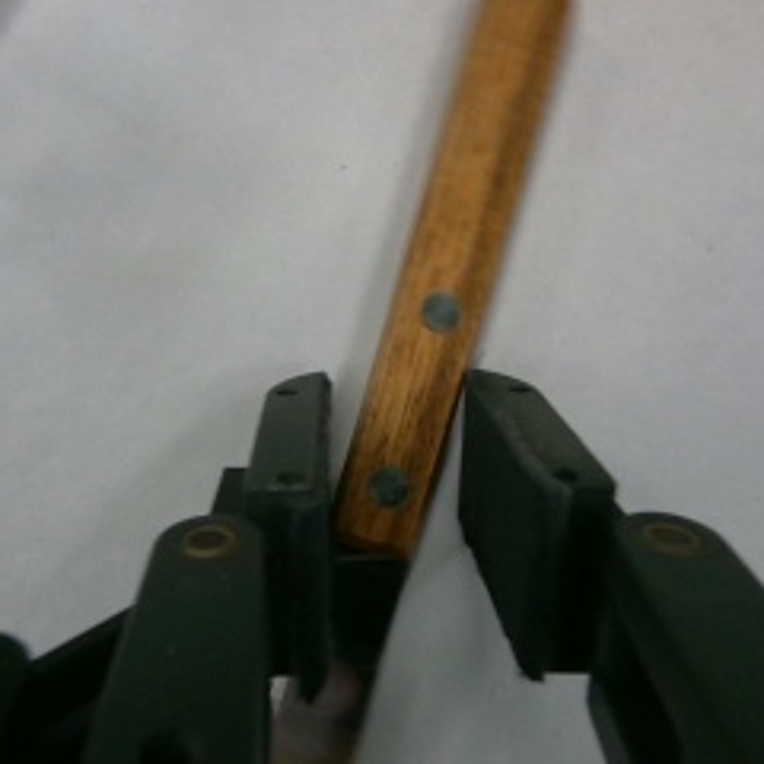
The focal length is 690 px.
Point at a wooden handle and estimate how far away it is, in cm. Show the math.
Location: (472, 186)
Endpoints: (410, 259), (492, 283)
Apparent span = sqrt((492 - 410)**2 + (283 - 259)**2) = 85 px
Real span ~ 1.3 cm
Depth = focal length * real span / apparent span = 690 * 1.3 / 85 = 10.6 cm
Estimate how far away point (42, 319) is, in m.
0.12
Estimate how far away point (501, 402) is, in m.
0.09
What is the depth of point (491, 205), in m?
0.11
